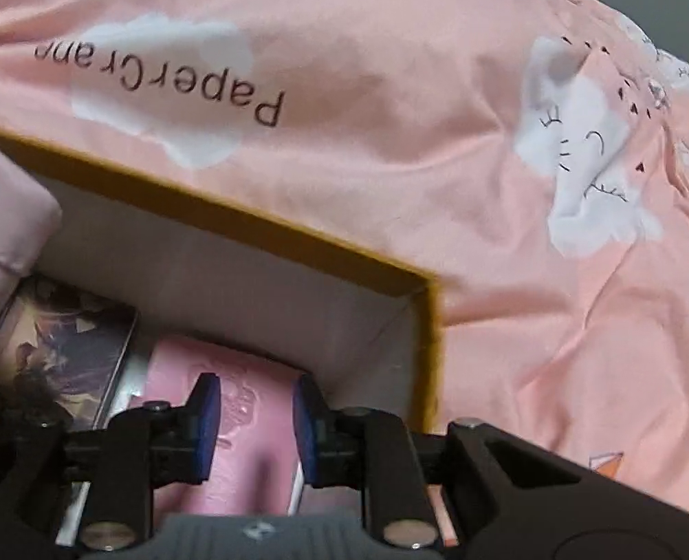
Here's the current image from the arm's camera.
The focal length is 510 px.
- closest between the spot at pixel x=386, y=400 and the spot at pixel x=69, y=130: the spot at pixel x=386, y=400
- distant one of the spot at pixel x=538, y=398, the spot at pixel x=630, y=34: the spot at pixel x=630, y=34
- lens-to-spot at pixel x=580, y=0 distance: 67.5 centimeters
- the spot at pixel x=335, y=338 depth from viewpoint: 20.2 centimeters
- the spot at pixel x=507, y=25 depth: 32.3 centimeters
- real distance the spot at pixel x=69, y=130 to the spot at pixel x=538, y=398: 31.1 centimeters
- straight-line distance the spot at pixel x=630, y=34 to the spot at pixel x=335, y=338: 79.1 centimeters
